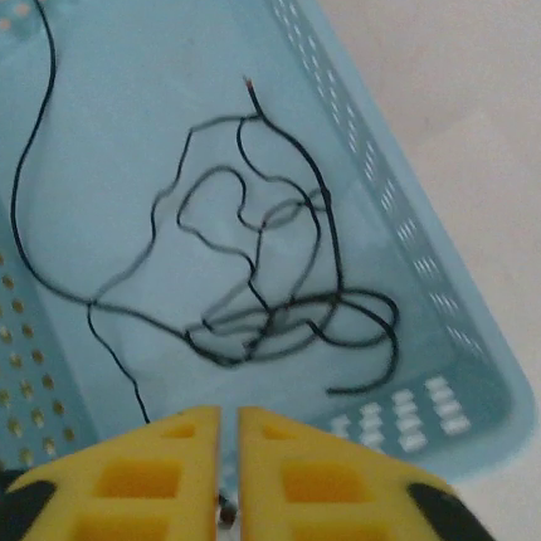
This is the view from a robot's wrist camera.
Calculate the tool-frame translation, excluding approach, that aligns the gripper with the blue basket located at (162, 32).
3.6 centimeters left; 5.9 centimeters up.
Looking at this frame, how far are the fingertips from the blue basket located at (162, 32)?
23.5 centimeters.
